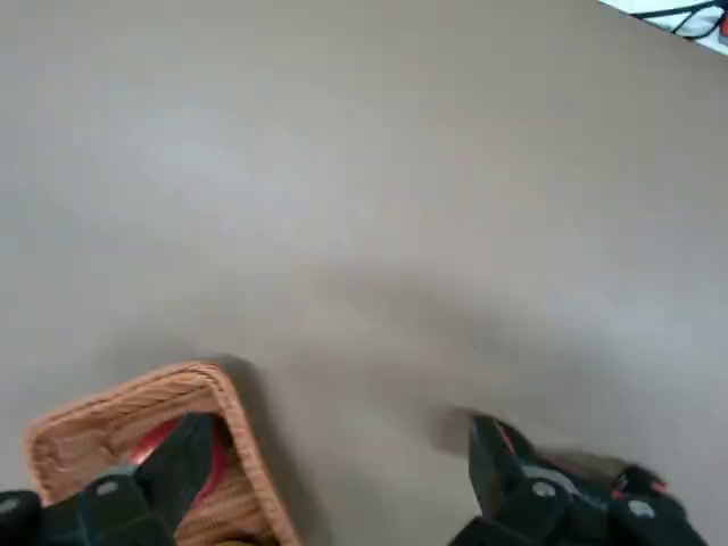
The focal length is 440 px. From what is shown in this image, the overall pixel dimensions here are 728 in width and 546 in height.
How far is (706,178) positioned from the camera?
0.431m

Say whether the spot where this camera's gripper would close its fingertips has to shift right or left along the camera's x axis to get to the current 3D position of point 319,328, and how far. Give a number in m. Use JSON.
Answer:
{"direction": "left", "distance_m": 0.038}

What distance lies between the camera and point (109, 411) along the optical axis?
40.3 cm

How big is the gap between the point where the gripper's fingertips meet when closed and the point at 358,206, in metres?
0.299

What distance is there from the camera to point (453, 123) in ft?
1.393

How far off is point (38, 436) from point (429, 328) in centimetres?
36.1

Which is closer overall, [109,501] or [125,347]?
[109,501]

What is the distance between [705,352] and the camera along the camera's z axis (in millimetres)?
445

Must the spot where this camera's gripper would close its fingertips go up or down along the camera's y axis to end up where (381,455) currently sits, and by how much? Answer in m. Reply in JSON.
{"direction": "down", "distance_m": 0.130}

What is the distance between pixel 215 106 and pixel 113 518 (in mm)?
407

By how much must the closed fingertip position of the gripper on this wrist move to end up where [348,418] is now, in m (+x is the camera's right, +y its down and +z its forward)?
(-0.009, 0.090, 0.291)

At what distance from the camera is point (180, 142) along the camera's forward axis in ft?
1.384

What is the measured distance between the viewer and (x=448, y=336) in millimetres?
441

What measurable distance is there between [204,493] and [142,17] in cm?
44.5

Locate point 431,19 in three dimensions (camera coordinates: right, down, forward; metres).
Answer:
(0.062, -0.247, 0.416)

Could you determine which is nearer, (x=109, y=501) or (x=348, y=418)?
(x=109, y=501)

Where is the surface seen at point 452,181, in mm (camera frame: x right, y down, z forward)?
(84, -95, 429)

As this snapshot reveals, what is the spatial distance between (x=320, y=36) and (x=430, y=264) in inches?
9.50

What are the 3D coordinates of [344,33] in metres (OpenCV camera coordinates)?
(-0.021, -0.233, 0.416)

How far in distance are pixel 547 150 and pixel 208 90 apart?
1.088 feet

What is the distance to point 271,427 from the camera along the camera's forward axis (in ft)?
1.464

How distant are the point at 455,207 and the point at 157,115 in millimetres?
300

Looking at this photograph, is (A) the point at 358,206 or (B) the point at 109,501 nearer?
(B) the point at 109,501

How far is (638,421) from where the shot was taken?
0.450 meters

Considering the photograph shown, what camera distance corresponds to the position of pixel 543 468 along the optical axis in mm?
415
